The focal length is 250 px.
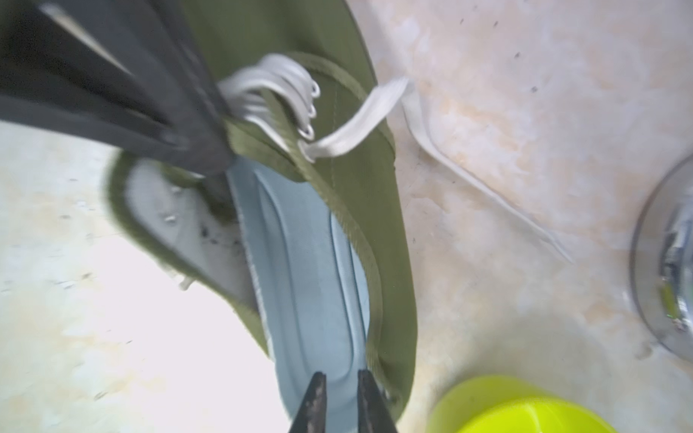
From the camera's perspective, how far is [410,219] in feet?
0.564

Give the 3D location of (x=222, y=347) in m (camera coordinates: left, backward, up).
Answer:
(0.087, -0.172, -0.085)

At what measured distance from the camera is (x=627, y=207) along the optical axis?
0.569 ft

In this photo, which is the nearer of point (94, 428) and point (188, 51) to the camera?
point (188, 51)

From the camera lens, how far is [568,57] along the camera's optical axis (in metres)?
0.171

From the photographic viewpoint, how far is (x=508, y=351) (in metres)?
0.175

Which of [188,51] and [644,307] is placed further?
[644,307]

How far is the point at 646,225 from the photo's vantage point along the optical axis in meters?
0.173

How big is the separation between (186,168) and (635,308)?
27.8 cm

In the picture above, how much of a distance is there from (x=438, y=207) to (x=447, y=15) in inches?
4.48

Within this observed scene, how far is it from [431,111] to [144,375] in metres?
0.260

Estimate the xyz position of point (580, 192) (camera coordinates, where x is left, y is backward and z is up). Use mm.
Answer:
(-157, -173, 15)

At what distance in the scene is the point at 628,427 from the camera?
0.581 ft

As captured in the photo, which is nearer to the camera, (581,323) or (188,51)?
(188,51)

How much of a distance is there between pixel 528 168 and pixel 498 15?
9.3cm

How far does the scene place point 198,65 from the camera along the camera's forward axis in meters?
0.069

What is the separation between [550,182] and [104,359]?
0.327 m

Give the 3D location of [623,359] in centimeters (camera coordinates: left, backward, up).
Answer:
(-19.5, -17.6, -9.4)

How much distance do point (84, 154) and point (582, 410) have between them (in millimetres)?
326

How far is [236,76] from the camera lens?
80mm

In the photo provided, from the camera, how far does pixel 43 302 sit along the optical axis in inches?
6.69
